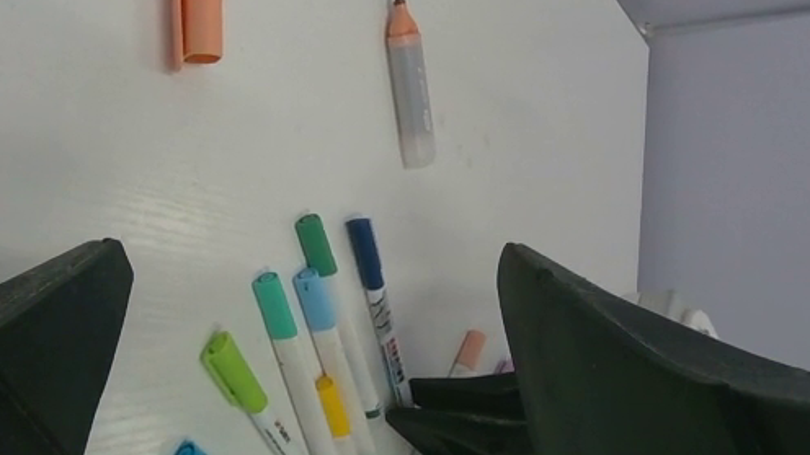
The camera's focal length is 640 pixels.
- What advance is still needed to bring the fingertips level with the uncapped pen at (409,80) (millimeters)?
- 199 mm.
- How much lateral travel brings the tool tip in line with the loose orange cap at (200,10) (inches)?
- 2 in to the left.
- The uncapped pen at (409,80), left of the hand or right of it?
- Right.
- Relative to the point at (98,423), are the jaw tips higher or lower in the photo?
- Higher.
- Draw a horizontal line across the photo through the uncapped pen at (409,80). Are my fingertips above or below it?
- Below.
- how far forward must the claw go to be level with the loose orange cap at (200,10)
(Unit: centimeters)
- 12 cm.
